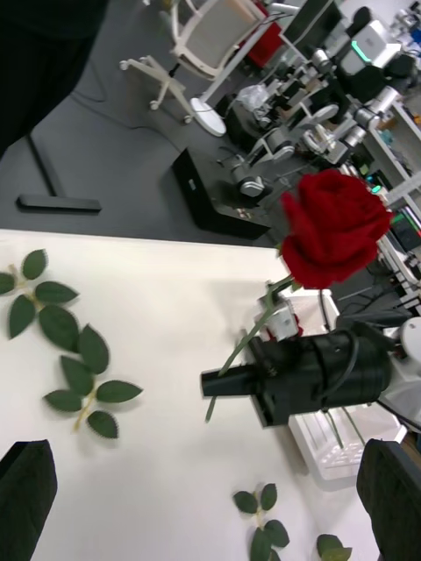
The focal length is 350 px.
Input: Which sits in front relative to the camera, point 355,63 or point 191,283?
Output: point 191,283
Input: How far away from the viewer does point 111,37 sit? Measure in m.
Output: 3.07
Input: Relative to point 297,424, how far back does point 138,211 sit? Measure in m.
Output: 1.38
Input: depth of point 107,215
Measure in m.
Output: 1.83
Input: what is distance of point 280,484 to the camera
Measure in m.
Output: 0.59
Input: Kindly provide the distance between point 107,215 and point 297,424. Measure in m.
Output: 1.52
